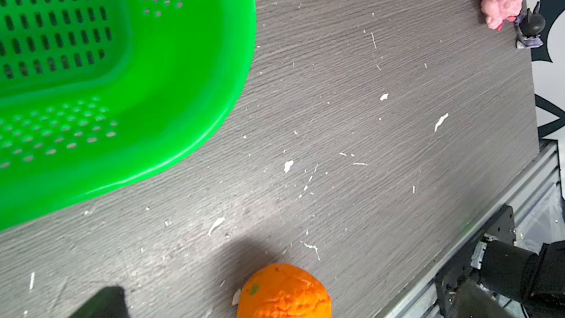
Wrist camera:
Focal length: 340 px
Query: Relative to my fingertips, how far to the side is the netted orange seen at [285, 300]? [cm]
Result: My estimate is 0.2 cm right.
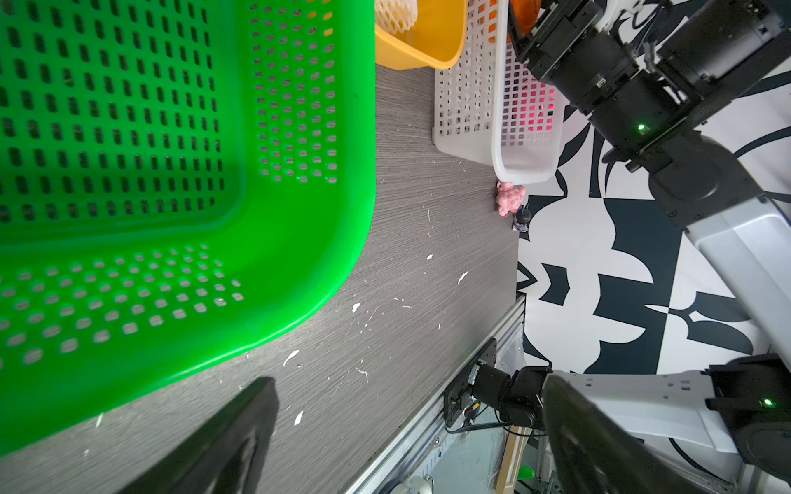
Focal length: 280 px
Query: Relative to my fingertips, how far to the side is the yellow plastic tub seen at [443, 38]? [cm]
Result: My estimate is 4.0 cm right.
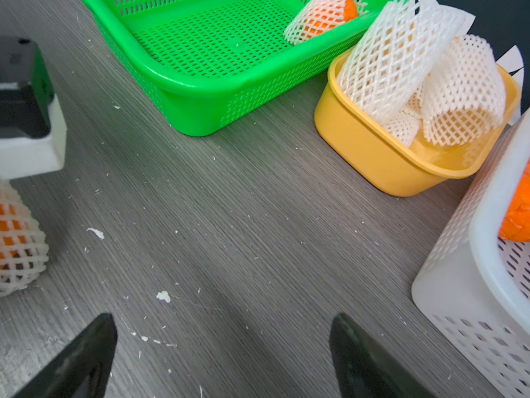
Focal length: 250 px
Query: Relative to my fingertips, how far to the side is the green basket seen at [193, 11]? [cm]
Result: My estimate is 5.4 cm left.
